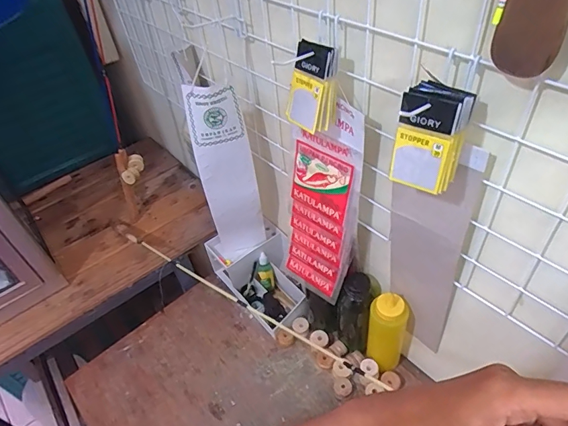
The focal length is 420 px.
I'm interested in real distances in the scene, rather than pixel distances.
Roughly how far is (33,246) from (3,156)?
543 millimetres

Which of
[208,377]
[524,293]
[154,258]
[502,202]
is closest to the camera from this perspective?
[502,202]

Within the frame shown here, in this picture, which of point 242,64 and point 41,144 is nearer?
point 242,64

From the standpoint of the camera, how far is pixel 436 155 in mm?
394

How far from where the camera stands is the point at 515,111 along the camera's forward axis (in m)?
0.375

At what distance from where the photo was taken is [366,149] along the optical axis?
0.546 metres

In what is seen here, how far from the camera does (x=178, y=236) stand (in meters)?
0.953

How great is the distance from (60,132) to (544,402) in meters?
1.227

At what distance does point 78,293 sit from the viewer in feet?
2.796

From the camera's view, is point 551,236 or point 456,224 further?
point 456,224

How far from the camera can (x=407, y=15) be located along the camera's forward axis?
0.407 m

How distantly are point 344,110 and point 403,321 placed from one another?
34.4 centimetres

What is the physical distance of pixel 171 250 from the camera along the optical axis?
920 millimetres

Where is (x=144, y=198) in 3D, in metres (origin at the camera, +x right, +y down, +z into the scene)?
(-0.343, -0.036, 1.036)

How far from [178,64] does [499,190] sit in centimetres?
64.3

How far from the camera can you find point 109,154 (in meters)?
1.145

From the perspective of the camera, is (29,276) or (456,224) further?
(29,276)

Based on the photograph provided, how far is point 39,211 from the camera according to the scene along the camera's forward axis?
1.029 m

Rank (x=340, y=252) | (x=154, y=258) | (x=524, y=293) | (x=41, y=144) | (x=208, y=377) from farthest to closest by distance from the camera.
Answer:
(x=41, y=144) > (x=154, y=258) > (x=208, y=377) > (x=340, y=252) > (x=524, y=293)

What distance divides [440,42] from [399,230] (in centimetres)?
25.1

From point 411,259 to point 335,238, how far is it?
0.113 meters

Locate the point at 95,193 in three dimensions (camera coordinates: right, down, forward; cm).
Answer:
(-47.5, -4.8, 105.5)

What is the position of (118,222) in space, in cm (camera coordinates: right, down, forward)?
(-37.9, 2.1, 96.3)
